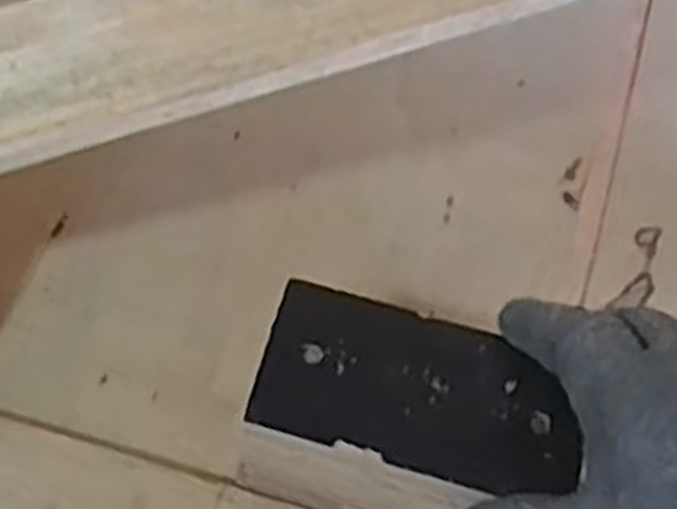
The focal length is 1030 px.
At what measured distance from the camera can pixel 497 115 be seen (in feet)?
1.71

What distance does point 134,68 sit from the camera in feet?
1.18

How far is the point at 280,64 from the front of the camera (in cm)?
36.1

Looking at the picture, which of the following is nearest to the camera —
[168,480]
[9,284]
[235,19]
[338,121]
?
[235,19]

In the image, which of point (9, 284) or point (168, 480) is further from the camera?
point (9, 284)

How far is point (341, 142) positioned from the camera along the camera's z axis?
0.51m

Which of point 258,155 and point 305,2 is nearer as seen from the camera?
point 305,2

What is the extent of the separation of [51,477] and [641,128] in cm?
32.9

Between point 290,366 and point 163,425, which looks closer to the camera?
point 290,366

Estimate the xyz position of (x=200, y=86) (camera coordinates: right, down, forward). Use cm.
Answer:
(-4.9, -6.0, 36.0)

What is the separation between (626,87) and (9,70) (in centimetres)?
31.5

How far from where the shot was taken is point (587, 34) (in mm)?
546

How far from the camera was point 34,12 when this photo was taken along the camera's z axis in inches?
14.65

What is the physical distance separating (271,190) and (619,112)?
0.18m

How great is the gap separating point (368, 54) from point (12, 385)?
8.42 inches

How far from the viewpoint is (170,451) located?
438mm

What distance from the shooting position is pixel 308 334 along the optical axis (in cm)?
37.3

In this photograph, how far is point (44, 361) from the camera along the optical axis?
0.45m

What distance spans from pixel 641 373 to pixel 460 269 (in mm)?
172

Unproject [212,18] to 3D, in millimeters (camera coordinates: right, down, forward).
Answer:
(-46, -85, 367)

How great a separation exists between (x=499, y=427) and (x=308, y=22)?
0.16m

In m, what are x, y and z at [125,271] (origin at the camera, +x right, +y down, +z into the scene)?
(-0.098, 0.008, 0.466)

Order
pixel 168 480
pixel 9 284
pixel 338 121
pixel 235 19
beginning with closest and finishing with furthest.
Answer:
pixel 235 19, pixel 168 480, pixel 9 284, pixel 338 121
